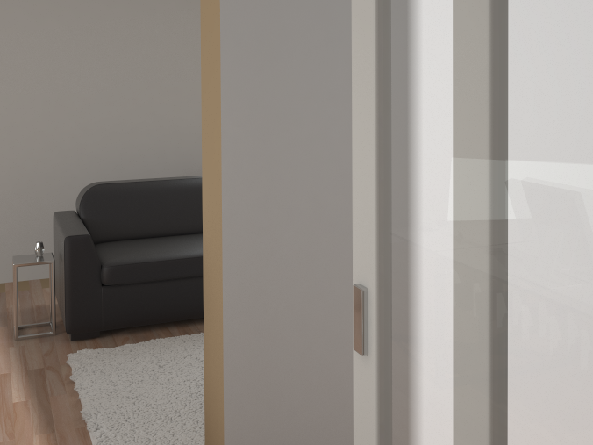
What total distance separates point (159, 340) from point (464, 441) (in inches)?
136

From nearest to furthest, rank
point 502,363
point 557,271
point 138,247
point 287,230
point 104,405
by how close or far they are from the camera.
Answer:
point 557,271 < point 502,363 < point 287,230 < point 104,405 < point 138,247

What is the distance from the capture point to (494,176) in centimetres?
135

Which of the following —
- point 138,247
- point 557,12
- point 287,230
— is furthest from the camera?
point 138,247

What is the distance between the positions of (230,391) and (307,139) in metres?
0.86

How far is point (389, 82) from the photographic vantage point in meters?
1.67

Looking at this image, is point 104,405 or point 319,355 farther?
point 104,405

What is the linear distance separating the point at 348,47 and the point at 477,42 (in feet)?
4.23

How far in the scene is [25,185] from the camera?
20.1ft

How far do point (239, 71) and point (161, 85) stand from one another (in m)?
4.04

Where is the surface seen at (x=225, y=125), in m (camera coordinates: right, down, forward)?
(-0.23, -0.31, 2.49)

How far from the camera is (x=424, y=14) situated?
1505mm

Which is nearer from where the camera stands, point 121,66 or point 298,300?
point 298,300

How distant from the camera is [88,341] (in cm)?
488

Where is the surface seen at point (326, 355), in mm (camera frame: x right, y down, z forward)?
(105, 451, 2773)

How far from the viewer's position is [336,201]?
106 inches

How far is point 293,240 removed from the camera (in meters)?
2.65

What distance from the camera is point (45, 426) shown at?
379cm

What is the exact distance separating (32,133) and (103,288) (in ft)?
6.06

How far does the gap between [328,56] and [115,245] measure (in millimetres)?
3066

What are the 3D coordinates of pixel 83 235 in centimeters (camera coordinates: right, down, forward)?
(-128, 7, 476)

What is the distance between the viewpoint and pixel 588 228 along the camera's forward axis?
115cm

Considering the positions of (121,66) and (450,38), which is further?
(121,66)
